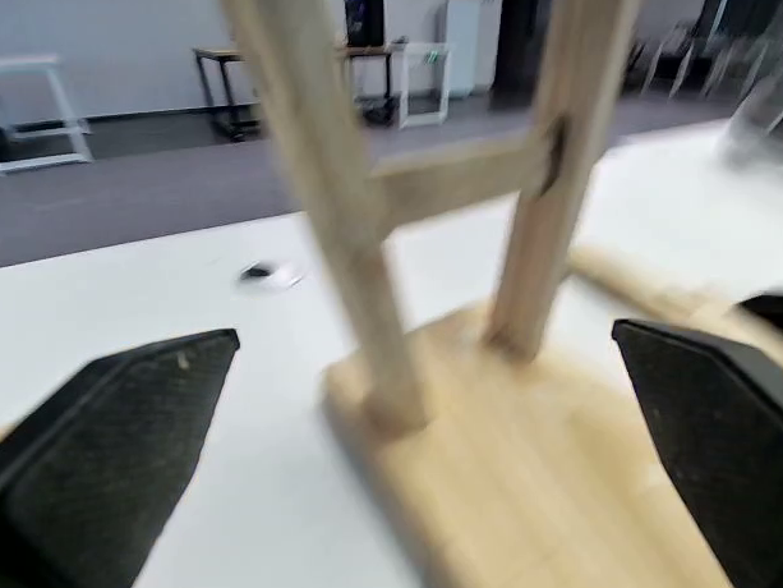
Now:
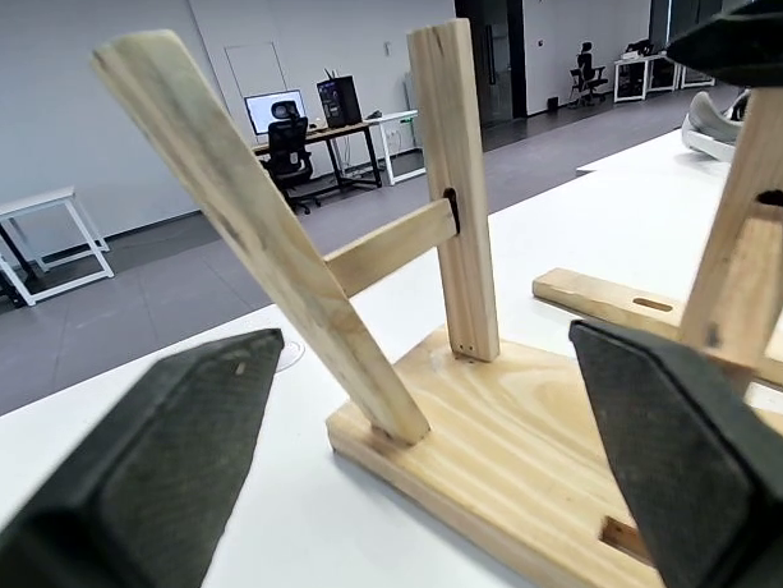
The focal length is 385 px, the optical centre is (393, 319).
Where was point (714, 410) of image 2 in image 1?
on the gripper
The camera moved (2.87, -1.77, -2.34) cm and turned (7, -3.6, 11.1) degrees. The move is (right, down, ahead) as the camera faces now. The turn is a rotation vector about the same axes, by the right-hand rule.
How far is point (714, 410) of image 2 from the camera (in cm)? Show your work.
In image 1: it moves with the camera, so can't triangulate
Depth by eye ≈ 5.6 cm
